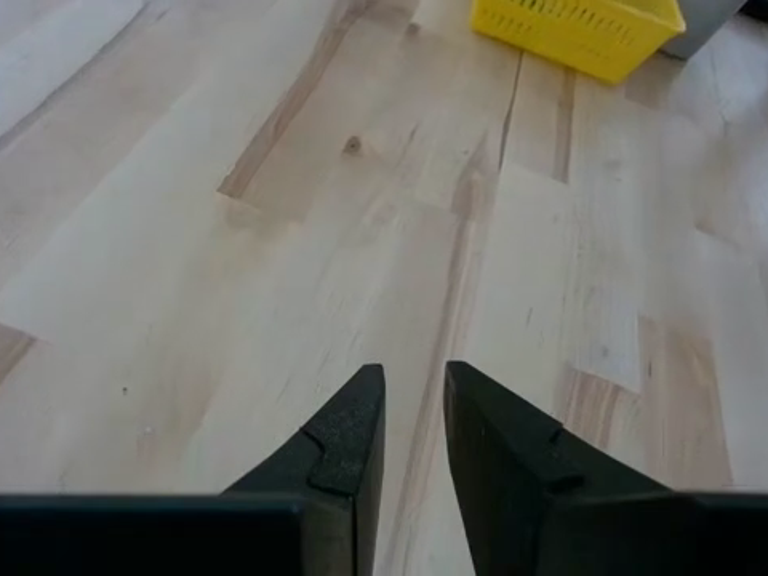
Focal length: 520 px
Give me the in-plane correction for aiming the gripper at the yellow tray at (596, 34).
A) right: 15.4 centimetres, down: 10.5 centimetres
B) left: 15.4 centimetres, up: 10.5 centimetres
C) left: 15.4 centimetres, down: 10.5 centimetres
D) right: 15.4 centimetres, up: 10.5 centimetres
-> D
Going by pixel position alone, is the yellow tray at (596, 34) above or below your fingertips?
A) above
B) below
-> A
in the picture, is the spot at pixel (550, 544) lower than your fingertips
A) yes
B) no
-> A
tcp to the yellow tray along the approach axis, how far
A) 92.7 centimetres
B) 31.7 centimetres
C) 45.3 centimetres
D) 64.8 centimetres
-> B
